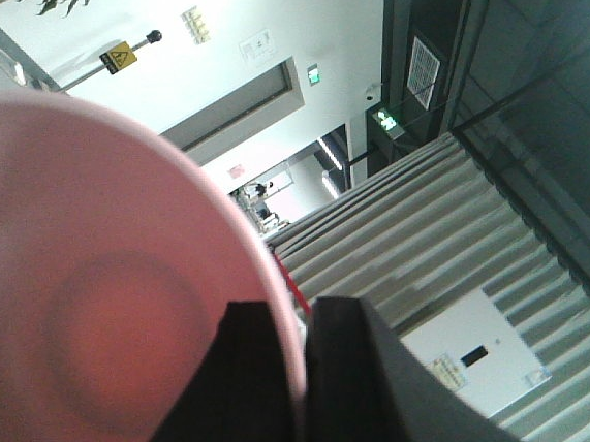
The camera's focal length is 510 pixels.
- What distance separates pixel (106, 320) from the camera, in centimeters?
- 15.8 centimeters
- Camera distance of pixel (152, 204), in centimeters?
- 13.9 centimeters
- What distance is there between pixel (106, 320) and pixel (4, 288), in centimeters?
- 3.0 centimeters
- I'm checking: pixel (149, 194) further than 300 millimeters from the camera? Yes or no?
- no
